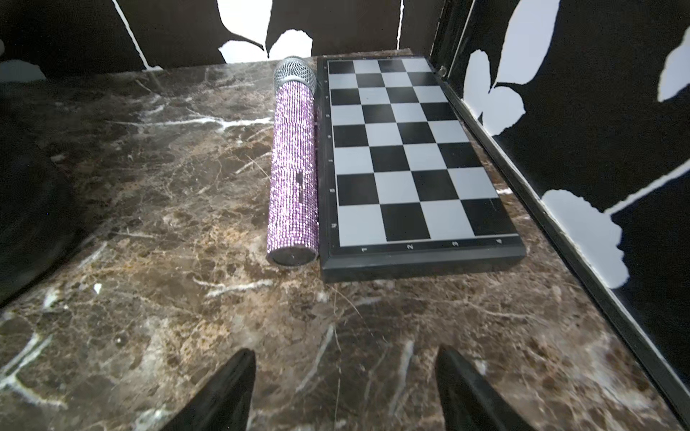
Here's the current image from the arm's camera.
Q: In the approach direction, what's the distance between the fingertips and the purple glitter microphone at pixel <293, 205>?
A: About 9.9 cm, forward only.
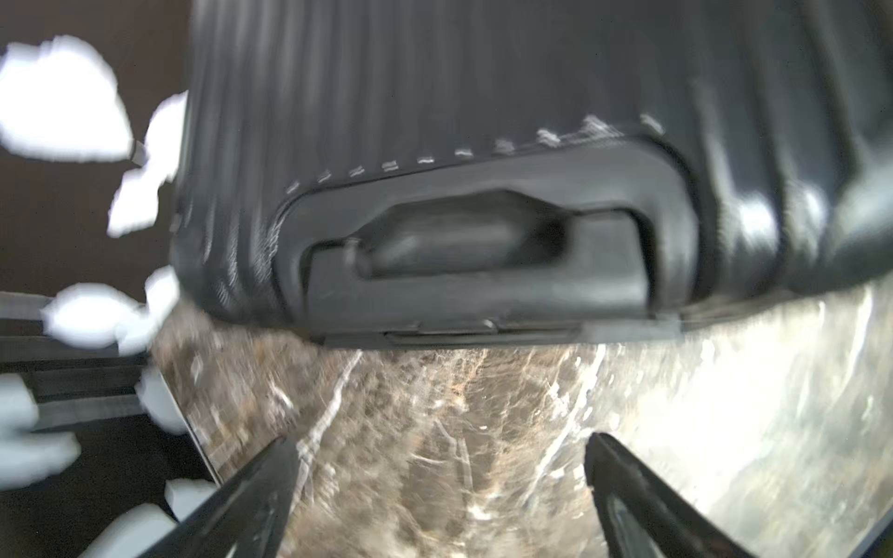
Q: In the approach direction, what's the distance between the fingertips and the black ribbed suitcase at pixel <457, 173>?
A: About 8.6 cm, forward only.
